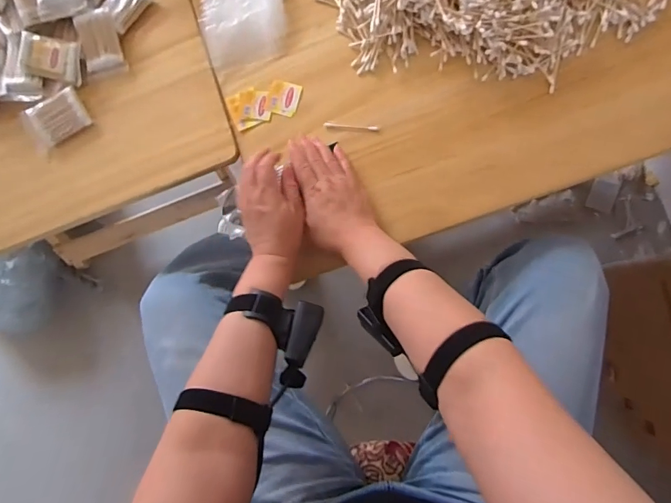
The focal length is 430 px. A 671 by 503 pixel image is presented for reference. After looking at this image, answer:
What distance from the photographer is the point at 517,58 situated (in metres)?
0.54

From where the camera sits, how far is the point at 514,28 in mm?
533

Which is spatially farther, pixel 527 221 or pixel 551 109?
pixel 527 221

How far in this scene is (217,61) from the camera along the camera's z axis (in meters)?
0.62

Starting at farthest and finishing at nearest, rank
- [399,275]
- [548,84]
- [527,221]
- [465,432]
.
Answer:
[527,221] > [548,84] > [399,275] > [465,432]

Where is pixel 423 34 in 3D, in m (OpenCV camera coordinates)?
(0.117, -0.289, 0.579)

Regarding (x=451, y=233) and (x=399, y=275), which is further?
(x=451, y=233)

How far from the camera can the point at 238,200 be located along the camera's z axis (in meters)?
0.54

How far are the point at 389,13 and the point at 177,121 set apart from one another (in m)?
0.33

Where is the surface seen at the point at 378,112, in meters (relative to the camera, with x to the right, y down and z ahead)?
(0.058, -0.188, 0.588)

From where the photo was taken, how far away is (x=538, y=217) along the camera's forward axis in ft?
3.41

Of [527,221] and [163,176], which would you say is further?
[527,221]

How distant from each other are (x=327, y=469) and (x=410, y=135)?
436mm

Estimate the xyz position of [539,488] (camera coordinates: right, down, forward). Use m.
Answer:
(0.136, 0.157, 0.288)

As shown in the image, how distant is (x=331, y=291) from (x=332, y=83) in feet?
1.87

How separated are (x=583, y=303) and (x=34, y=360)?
1441 millimetres

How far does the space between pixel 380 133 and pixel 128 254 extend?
0.86 m

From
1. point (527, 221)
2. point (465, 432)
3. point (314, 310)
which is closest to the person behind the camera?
point (465, 432)

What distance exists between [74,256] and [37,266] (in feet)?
0.28

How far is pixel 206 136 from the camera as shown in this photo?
0.62m

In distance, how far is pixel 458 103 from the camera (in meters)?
0.56

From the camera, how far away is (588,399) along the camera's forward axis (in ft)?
1.69

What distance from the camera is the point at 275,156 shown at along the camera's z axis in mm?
535
